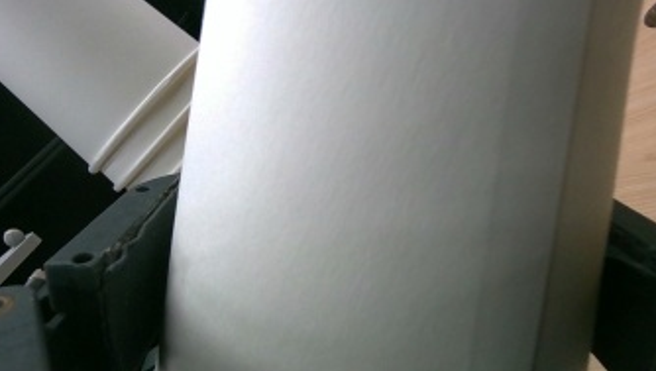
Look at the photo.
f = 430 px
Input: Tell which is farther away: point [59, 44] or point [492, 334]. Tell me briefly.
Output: It's point [59, 44].
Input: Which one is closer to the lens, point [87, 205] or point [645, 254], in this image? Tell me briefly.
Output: Looks like point [645, 254].
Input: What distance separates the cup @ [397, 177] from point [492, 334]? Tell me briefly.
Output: Best guess: 25 mm.
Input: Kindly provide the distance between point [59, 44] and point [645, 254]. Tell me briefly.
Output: My estimate is 212 mm.
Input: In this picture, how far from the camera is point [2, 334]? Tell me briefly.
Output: That's 54 mm.
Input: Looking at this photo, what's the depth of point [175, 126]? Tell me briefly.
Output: 184 mm or so.
